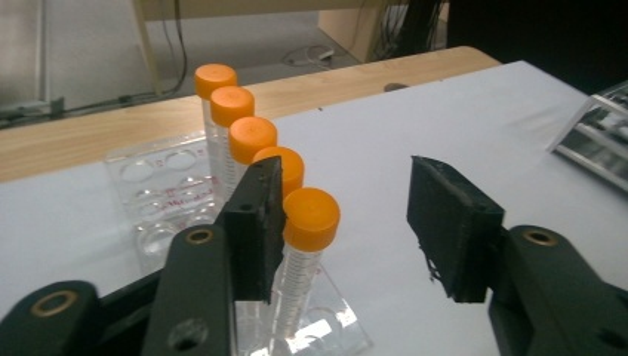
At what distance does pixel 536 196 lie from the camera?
0.308 metres

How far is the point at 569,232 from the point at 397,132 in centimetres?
18.0

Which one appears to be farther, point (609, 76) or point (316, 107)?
point (609, 76)

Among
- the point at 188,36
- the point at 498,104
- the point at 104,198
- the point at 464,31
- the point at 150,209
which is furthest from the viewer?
the point at 188,36

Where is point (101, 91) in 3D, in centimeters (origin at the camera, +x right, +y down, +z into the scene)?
(-96.7, -39.3, 146.2)

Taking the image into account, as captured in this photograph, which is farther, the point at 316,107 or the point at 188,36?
the point at 188,36

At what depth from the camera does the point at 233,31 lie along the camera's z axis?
6.721 ft

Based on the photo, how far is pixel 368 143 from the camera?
13.07 inches

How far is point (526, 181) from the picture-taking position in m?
0.321

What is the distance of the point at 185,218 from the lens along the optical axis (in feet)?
0.545

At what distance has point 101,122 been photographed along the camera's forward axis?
13.22 inches

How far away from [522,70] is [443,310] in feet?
1.501

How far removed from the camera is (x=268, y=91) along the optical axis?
1.359 ft

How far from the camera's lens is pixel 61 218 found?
22.9 centimetres

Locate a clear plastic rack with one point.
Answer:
[160, 193]

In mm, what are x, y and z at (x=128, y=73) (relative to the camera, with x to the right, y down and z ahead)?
(-917, -516, 1588)

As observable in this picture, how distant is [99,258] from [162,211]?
8.7 centimetres
